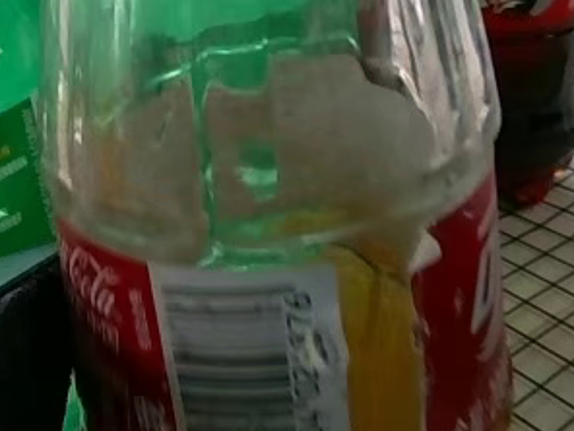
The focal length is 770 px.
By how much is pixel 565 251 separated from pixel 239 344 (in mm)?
206

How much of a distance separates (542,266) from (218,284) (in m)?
0.199

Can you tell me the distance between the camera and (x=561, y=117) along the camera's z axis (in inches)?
10.46

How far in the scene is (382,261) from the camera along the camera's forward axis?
6.7 centimetres

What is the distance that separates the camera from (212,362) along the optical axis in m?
0.067

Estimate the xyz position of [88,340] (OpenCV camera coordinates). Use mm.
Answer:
(-19, 12, 74)

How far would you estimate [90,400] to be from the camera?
7.8 centimetres

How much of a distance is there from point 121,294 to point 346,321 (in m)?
0.020

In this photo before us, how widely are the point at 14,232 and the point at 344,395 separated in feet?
0.276

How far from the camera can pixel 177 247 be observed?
6.5 cm

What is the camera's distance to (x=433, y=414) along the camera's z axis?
0.074 metres

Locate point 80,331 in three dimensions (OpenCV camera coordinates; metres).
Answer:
(-0.020, 0.011, 0.075)

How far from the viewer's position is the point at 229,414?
0.069 m

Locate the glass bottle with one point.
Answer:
(276,307)

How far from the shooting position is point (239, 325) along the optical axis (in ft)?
0.216
